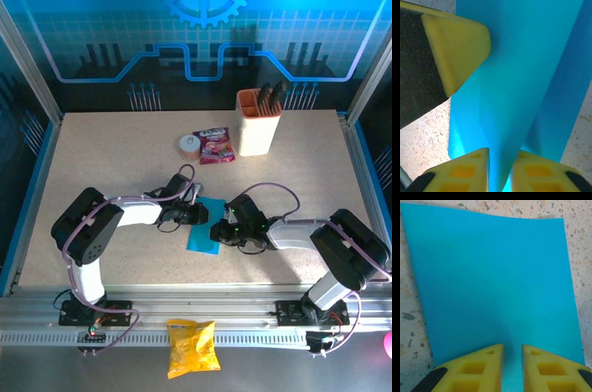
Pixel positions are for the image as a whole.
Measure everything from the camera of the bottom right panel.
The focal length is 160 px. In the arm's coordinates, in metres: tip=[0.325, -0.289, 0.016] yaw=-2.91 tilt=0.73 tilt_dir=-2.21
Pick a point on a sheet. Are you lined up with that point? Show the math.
Sheet: at (490, 276)
Going straight down, the gripper lands at: (508, 350)
Offset right in the image ≈ -0.012 m
Offset up in the image ≈ 0.045 m
Image right, in the arm's axes = (cos(yaw), sin(yaw)) = (cos(-2.91), sin(-2.91)) = (-0.973, -0.230)
Image up, in the arm's axes = (-sin(yaw), cos(yaw)) = (0.230, -0.973)
Move = offset right × image right + offset up × image up = -0.012 × (-0.973, -0.230) + 0.045 × (0.230, -0.973) = (0.022, -0.041) m
Goal = tip + move = (0.325, -0.289) + (0.022, -0.041) = (0.347, -0.330) m
Distance to move = √(0.022² + (-0.041)²) = 0.047 m
Lined up (within 0.02 m)? 0.047 ≥ 0.02, so no
